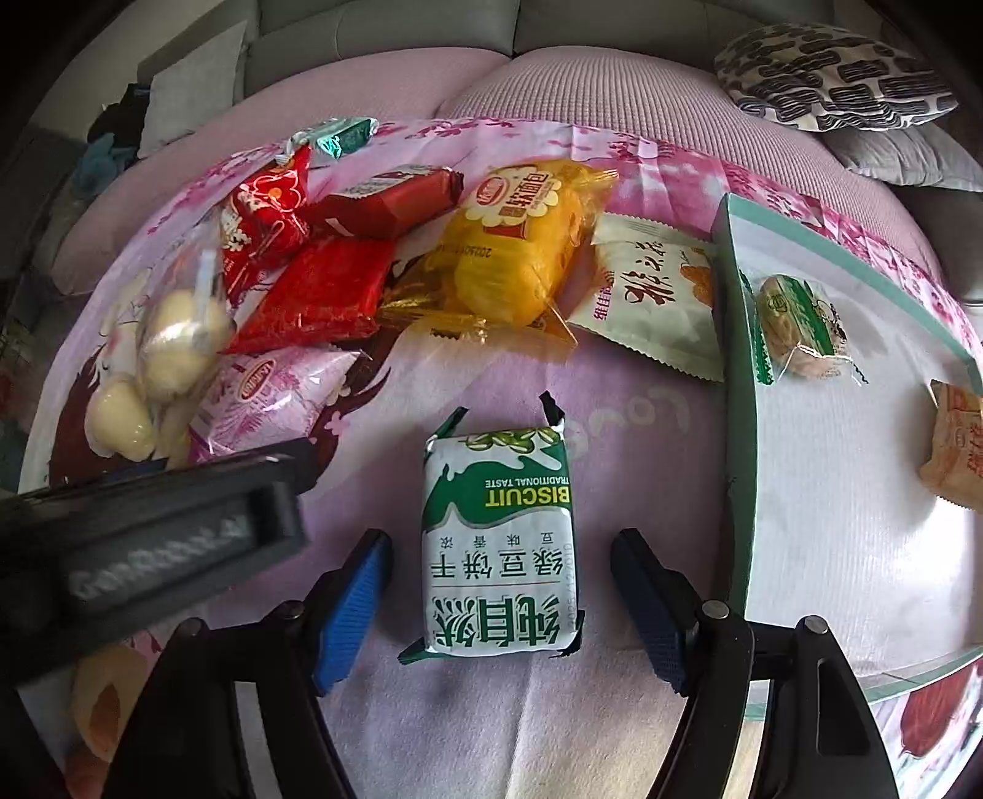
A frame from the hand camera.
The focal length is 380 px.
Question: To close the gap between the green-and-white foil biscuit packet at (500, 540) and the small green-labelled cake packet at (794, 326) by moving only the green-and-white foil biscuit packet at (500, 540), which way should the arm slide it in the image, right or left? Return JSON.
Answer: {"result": "right"}

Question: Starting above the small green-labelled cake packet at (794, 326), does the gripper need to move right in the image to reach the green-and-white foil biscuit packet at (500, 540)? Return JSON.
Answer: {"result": "no"}

